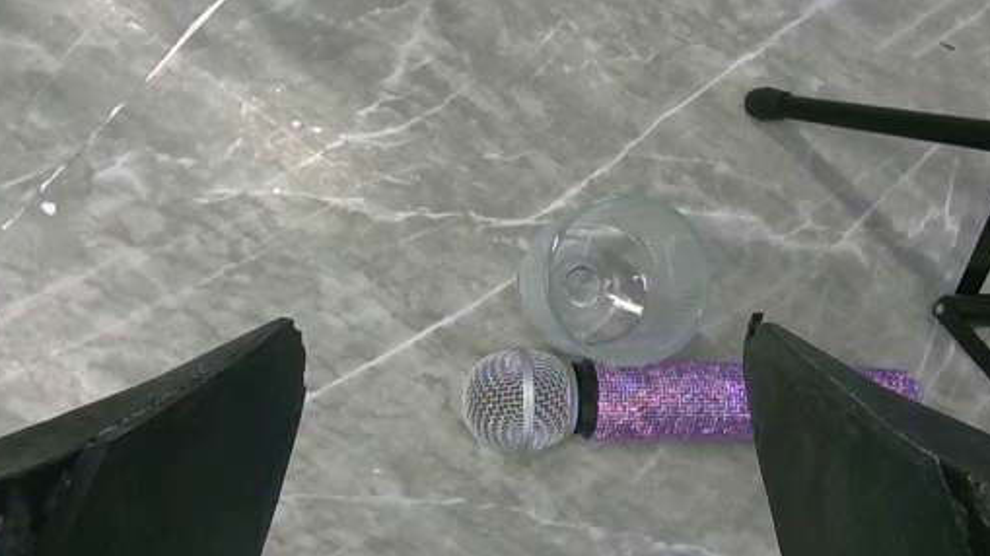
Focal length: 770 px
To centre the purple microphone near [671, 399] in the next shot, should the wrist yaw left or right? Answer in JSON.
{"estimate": "right"}
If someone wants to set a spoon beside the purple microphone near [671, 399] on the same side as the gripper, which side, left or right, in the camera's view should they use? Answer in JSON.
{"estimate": "left"}
